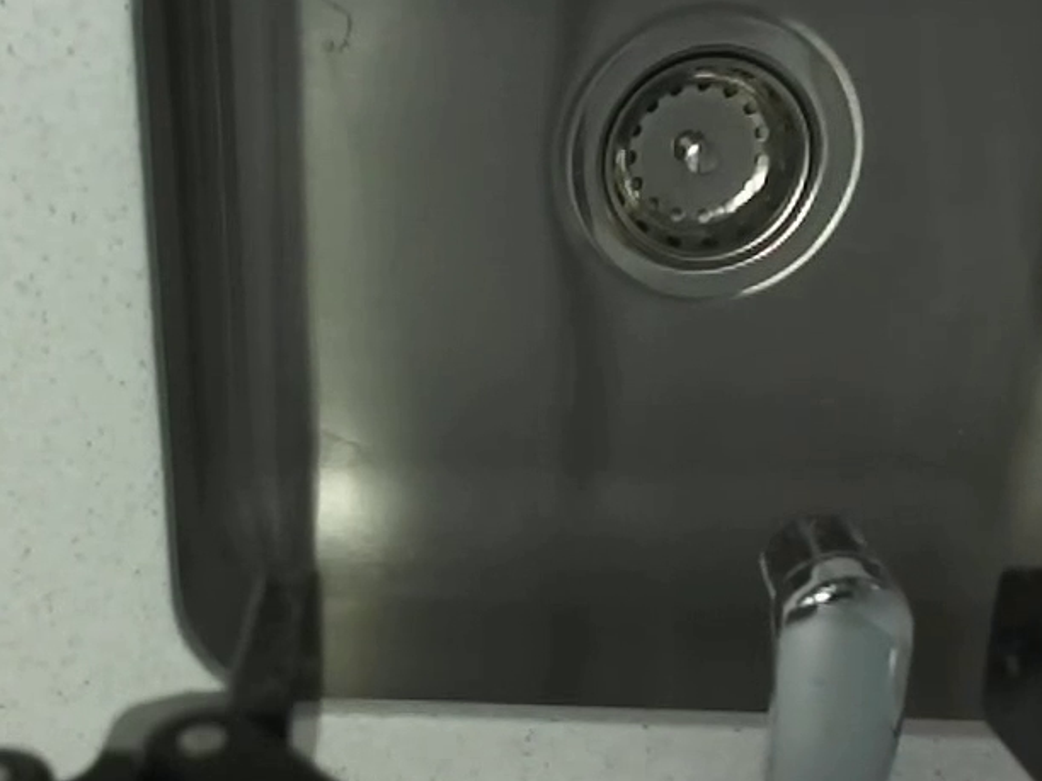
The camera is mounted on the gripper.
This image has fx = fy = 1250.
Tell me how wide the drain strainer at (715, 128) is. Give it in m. Roughly 0.118 m.
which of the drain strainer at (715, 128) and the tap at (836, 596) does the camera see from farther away The drain strainer.
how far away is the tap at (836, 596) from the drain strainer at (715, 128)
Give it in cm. Roughly 31.6 cm.
